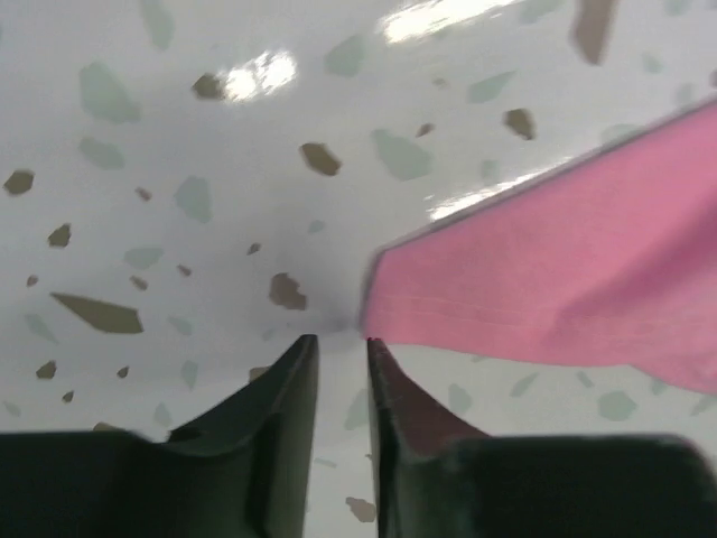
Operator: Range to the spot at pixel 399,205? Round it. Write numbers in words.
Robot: fifteen centimetres
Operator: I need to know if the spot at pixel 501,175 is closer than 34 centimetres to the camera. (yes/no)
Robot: yes
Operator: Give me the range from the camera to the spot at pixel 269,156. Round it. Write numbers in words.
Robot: fourteen centimetres
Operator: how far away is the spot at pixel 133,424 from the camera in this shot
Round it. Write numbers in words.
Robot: eighteen centimetres
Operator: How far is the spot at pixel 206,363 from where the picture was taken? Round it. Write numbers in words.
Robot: seventeen centimetres
